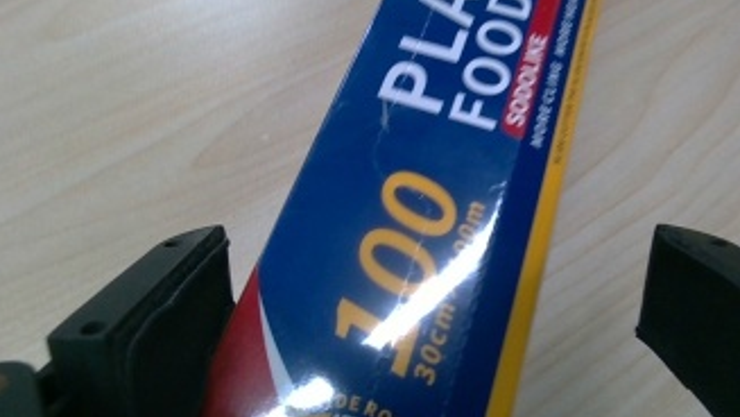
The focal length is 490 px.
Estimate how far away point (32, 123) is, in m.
0.150
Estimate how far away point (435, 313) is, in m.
0.084
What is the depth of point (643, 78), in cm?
18.1
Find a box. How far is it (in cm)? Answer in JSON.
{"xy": [419, 227], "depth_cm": 8.9}
